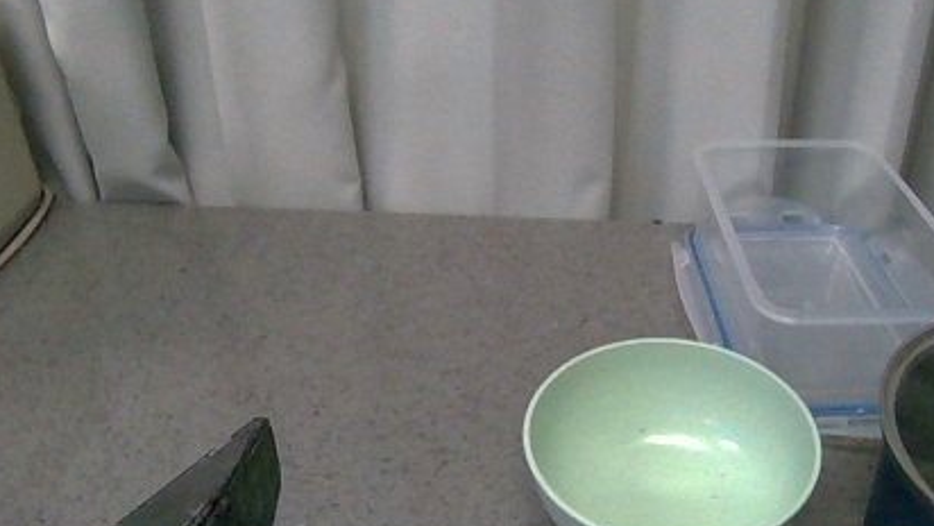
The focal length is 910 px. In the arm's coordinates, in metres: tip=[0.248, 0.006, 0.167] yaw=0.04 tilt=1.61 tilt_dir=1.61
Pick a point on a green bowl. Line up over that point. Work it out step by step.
Green bowl: pixel (672, 452)
Where the gripper would land: below the image
Error right in the image ≈ 0.047 m
Error up in the image ≈ 0.288 m
Image right, in the arm's axes = (cos(yaw), sin(yaw)) = (cos(0.04), sin(0.04)) = (0.999, 0.040)
Image up, in the arm's axes = (-sin(yaw), cos(yaw)) = (-0.040, 0.999)
Move = error right * image right + error up * image up = 0.047 * (0.999, 0.040) + 0.288 * (-0.040, 0.999) = (0.035, 0.290) m
Goal = tip + move = (0.248, 0.006) + (0.035, 0.290) = (0.283, 0.296) m
Length of the move = sqrt(0.035^2 + 0.290^2) = 0.292 m
Already lined up (within 0.02 m)? 0.292 >= 0.02, so no
